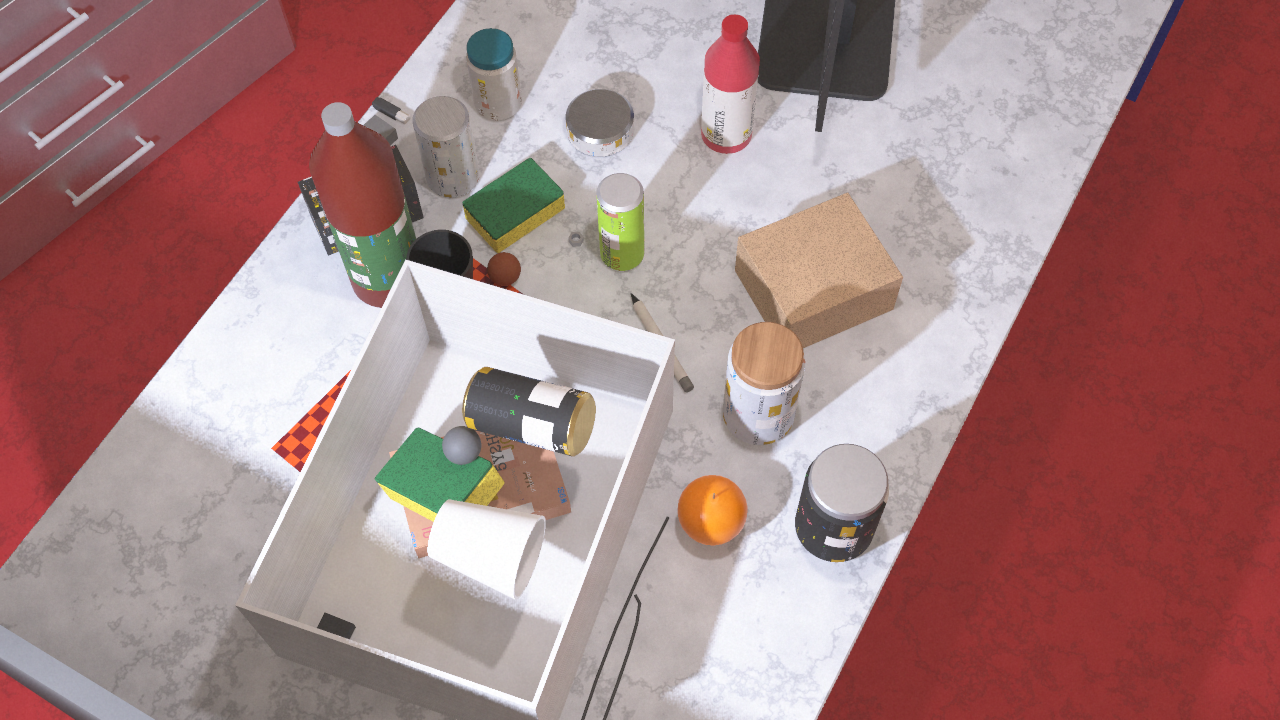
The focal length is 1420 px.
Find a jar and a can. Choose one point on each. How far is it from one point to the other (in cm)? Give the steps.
Jar: pixel (493, 74), depth ≈ 170.8 cm
Can: pixel (529, 411), depth ≈ 139.8 cm
Difference across the image ≈ 40.1 cm
Depth difference = 170.8 - 139.8 = 31.0 cm
Straight-line distance = √(difference across the image² + depth difference²) = √(40.1² + 31.0²) = 50.7 cm
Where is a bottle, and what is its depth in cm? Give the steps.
Pixel: (730, 88)
Edges: (703, 81), (756, 86)
Apparent size = √((756 - 703)² + (86 - 81)²) = 53 px
Actual size ≈ 6.2 cm
Depth = focal length · actual size / apparent size = 1420 · 6.2 / 53 = 166.1 cm
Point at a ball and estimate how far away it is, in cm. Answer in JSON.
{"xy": [461, 445], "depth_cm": 143.3}
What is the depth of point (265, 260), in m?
1.698
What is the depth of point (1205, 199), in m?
2.467
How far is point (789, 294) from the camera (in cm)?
158.3
